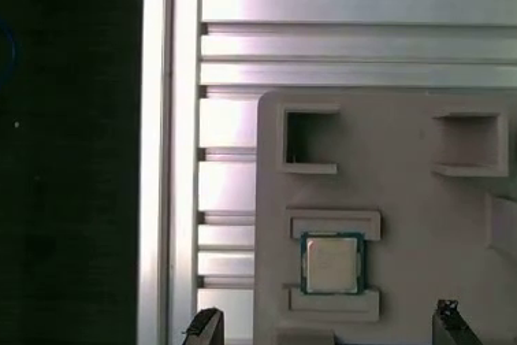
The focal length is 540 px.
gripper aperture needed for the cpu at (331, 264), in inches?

I'd say 1.5 in.

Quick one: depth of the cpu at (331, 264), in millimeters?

I'd estimate 320 mm.

